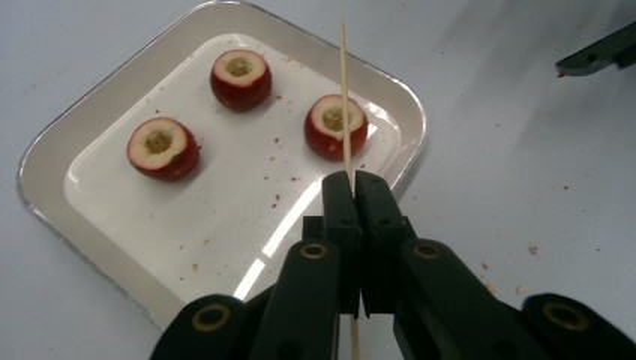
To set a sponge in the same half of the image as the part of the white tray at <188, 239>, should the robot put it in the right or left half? left
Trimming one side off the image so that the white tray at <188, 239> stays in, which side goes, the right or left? right
